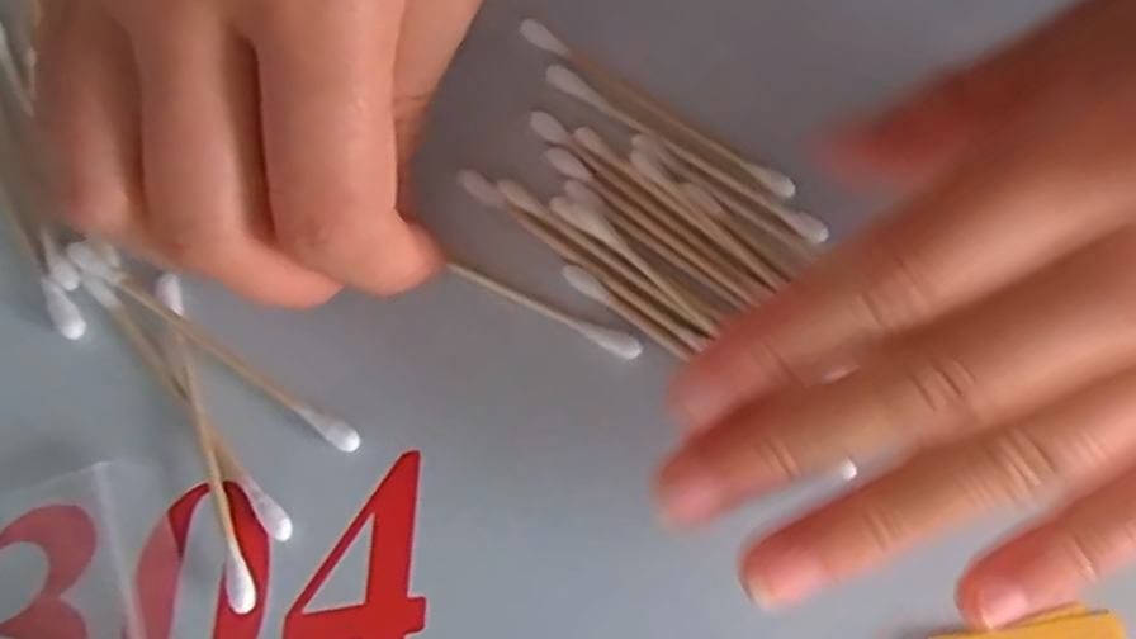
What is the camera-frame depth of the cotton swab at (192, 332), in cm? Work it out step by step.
Edge pixels: (67, 246), (358, 448)
Physical size parallel to the image plane ≈ 7.1 cm
Apparent size = √((358 − 67)² + (448 − 246)²) = 354 px
Focal length ≈ 990 px
Depth = focal length × physical size / apparent size = 990 × 7.1 / 354 = 19.9 cm
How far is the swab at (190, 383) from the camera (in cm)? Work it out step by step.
Edge pixels: (162, 273), (246, 613)
Physical size parallel to the image plane ≈ 6.9 cm
Apparent size = √((246 − 162)² + (613 − 273)²) = 350 px
Depth = focal length × physical size / apparent size = 990 × 6.9 / 350 = 19.5 cm
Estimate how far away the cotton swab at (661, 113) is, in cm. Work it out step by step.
Edge pixels: (521, 23), (793, 195)
Physical size parallel to the image plane ≈ 7.2 cm
Apparent size = √((793 − 521)² + (195 − 23)²) = 322 px
Depth = focal length × physical size / apparent size = 990 × 7.2 / 322 = 22.1 cm
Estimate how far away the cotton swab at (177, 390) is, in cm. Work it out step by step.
Edge pixels: (85, 275), (288, 538)
Physical size parallel to the image plane ≈ 6.6 cm
Apparent size = √((288 − 85)² + (538 − 275)²) = 332 px
Depth = focal length × physical size / apparent size = 990 × 6.6 / 332 = 19.7 cm
